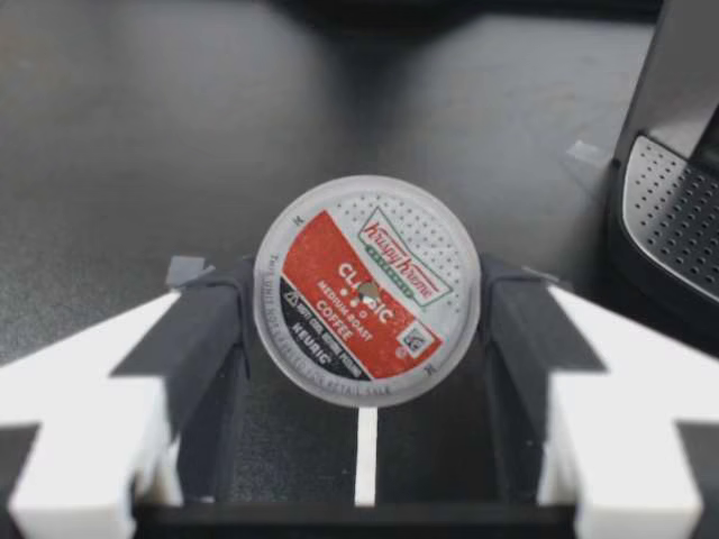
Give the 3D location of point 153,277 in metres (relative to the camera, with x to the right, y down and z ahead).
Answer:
(-0.114, -0.001, 0.402)

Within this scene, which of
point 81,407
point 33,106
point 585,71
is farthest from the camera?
point 585,71

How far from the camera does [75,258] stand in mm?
407

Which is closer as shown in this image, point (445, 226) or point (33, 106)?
point (445, 226)

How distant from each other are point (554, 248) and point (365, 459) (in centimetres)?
18.5

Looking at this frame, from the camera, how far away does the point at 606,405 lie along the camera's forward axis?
66mm

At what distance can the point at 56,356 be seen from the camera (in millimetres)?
78

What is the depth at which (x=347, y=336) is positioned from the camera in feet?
0.399

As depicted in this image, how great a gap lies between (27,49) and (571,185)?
0.412 metres

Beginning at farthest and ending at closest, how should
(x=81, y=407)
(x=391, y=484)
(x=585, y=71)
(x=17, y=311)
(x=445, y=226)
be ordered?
(x=585, y=71) → (x=17, y=311) → (x=391, y=484) → (x=445, y=226) → (x=81, y=407)

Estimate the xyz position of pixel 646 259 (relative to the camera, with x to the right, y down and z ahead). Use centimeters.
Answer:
(15.7, -1.1, 38.7)

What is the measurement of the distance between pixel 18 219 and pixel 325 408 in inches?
8.72

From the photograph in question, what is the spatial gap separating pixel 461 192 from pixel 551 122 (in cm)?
10.8

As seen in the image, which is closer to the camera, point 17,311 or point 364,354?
point 364,354

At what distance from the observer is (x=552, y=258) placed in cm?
43.0

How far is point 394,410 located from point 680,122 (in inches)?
10.25

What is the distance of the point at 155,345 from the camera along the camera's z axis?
3.18 inches

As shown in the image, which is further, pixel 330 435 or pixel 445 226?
pixel 330 435

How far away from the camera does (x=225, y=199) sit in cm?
44.6

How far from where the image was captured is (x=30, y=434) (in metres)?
0.063

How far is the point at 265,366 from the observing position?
0.368 m

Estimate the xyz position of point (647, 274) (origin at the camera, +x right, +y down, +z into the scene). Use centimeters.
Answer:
(16.1, -0.3, 39.4)

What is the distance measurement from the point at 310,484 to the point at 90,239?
200 millimetres
